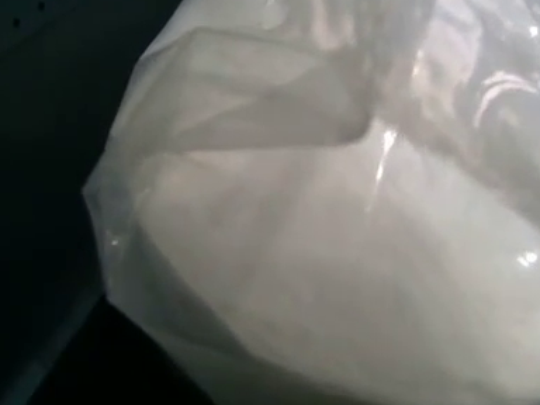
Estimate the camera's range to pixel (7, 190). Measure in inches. 10.7 in
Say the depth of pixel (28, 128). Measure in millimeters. 300 mm
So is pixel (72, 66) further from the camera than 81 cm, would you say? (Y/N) N
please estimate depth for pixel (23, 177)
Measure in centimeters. 27.8 cm
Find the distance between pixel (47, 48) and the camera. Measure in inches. 13.4 in
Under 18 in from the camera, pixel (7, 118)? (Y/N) Y
